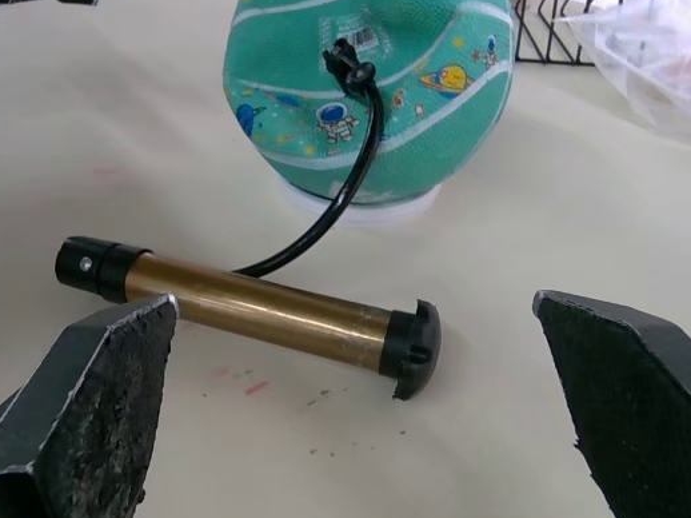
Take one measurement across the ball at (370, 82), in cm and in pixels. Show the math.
Real size ~ 16.0 cm
Edges: (224, 82), (510, 82)
Size in pixels = 510 - 224 = 286 px
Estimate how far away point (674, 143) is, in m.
0.40
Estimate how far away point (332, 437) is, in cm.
21.5
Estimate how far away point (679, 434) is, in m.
0.06
